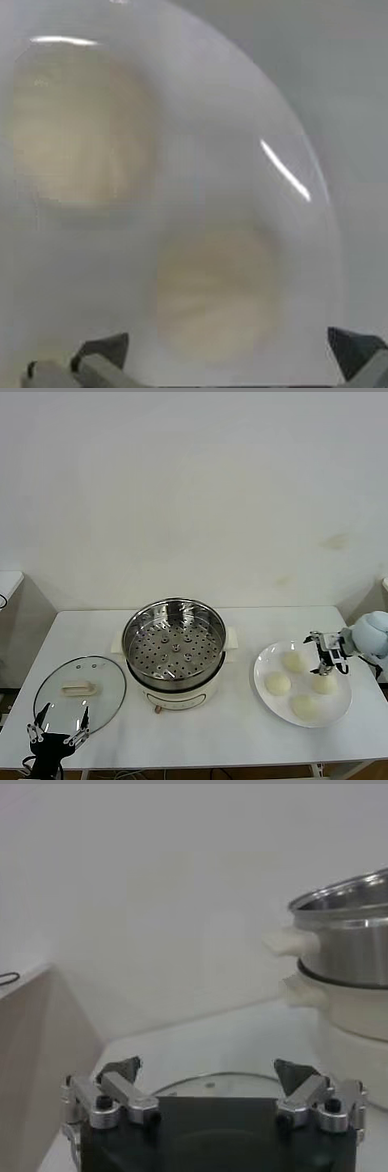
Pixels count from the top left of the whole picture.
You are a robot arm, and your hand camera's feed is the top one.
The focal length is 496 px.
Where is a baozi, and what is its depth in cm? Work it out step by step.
Pixel: (221, 291)
Edge pixels: (217, 225), (217, 363)
Size in pixels = 363 - 225 = 138 px
Physical size: about 8.2 cm
Depth = focal length * physical size / size in pixels = 496 * 8.2 / 138 = 29.5 cm
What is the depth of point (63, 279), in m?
0.26
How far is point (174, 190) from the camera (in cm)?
28.8
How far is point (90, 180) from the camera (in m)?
0.27
